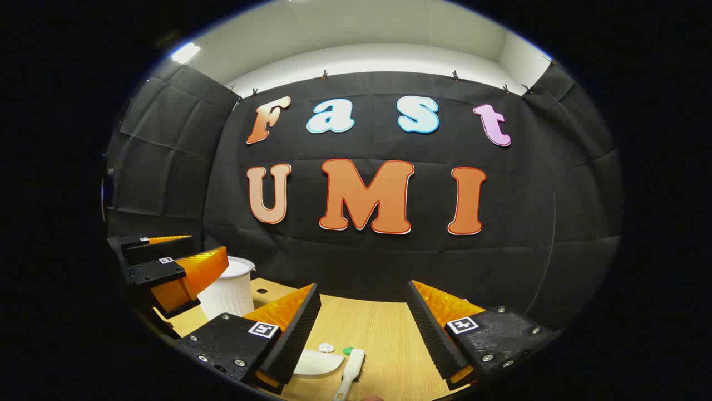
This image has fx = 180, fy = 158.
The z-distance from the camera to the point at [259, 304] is 21 inches.
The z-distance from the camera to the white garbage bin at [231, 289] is 12 inches.
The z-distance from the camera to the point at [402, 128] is 26 inches.
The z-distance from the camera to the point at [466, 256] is 23 inches.
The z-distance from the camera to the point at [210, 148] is 32 inches.
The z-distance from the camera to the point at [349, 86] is 29 inches.
